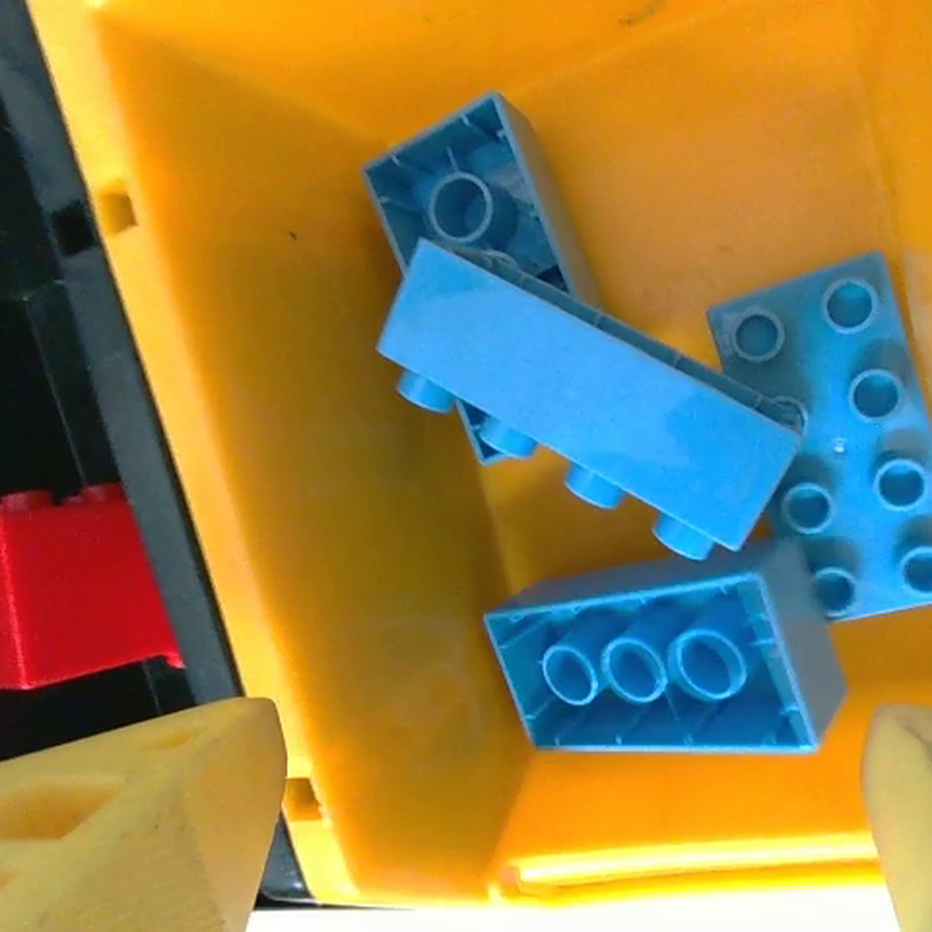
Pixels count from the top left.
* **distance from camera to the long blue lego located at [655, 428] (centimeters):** 11
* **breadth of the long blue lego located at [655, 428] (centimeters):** 2
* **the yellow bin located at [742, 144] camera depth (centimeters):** 15
